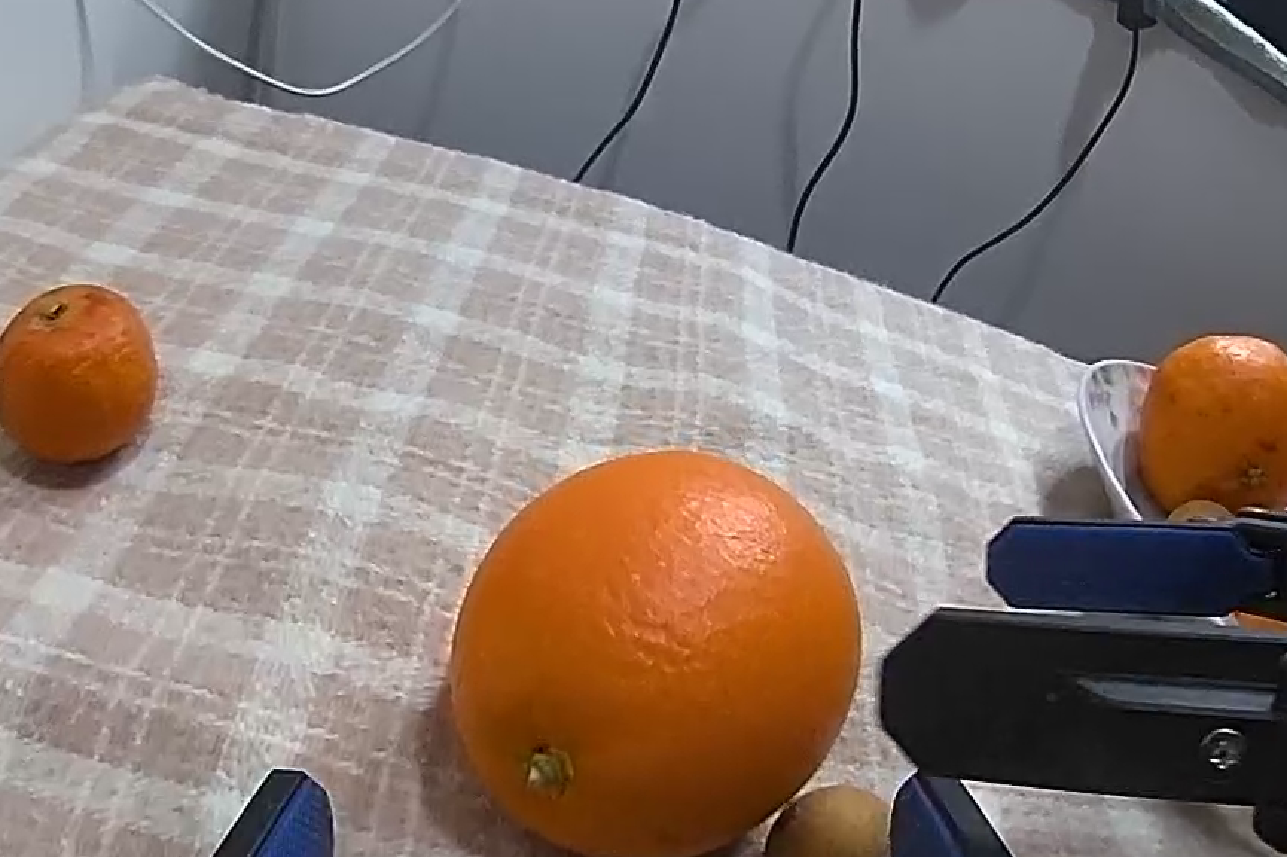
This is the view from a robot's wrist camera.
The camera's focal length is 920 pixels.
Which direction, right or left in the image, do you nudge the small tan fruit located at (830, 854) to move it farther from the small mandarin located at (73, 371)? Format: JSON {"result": "right"}
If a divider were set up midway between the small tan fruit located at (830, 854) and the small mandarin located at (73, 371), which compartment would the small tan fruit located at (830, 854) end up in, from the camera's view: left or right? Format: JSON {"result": "right"}
